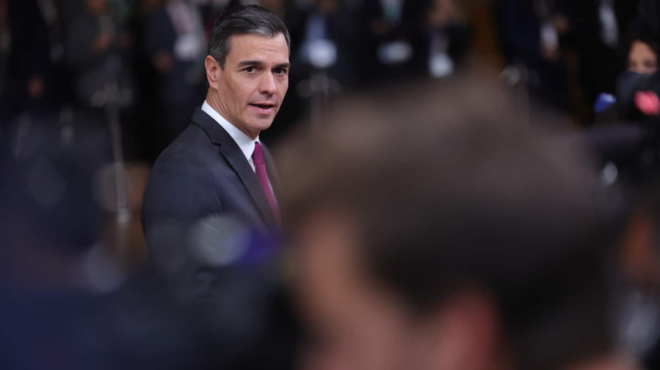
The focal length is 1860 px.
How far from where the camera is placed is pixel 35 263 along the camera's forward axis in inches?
68.3

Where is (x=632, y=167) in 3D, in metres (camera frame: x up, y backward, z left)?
(0.04, -4.39, -0.71)

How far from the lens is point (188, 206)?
4418mm

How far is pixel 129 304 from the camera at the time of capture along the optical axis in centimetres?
170

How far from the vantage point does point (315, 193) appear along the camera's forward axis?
5.45 feet

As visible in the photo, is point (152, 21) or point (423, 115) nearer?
point (423, 115)

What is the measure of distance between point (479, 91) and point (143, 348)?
394 mm

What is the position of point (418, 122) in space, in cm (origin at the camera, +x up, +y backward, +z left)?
(6, -167, -8)

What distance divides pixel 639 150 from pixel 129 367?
119 inches

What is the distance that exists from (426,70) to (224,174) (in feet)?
30.9

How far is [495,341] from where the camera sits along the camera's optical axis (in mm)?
1660

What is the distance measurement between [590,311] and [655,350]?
822 mm

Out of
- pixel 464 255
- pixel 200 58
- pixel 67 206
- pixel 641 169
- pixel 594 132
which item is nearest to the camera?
pixel 464 255

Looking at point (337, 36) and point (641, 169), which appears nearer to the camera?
point (641, 169)

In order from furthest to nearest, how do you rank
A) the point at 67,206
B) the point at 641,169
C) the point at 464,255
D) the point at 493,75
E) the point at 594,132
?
the point at 594,132
the point at 641,169
the point at 493,75
the point at 67,206
the point at 464,255

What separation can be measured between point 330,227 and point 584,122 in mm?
12755

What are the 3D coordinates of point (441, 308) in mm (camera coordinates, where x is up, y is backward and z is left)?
(-108, -1629, -98)

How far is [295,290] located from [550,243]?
0.25 m

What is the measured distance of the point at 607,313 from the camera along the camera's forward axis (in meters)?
1.75

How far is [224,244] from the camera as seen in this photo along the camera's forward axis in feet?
6.38

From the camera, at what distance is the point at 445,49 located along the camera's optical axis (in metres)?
15.0

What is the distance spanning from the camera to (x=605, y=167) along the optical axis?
452 centimetres
